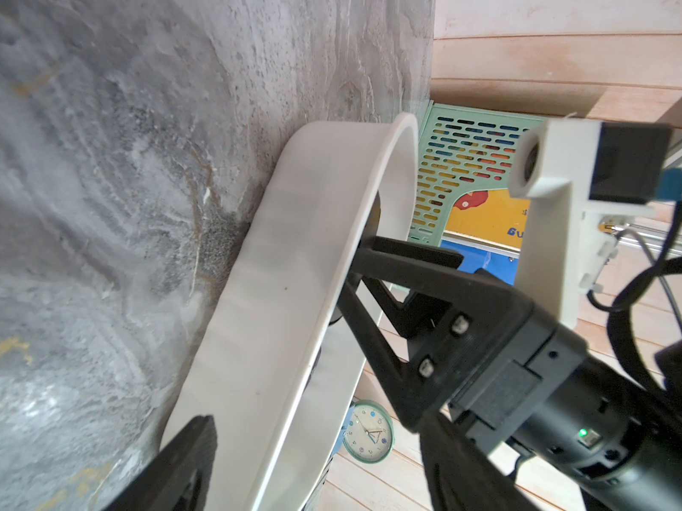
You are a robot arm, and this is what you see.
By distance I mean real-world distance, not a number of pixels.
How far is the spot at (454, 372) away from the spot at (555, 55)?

Looks like 503 mm.

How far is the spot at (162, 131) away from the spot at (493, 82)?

Looks like 547 mm.

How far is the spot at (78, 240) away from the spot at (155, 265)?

Looks like 29 mm.

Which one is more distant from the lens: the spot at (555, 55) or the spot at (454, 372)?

I'd go with the spot at (555, 55).

